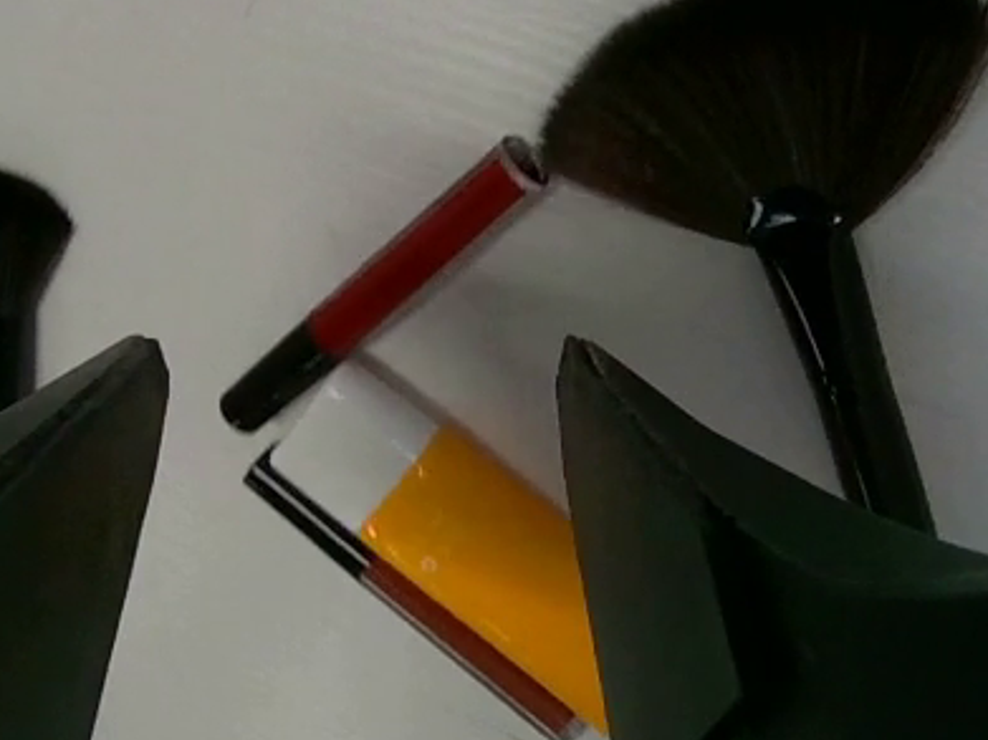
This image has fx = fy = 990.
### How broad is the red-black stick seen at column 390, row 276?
roughly 1.4 cm

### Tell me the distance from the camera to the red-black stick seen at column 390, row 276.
roughly 21.8 cm

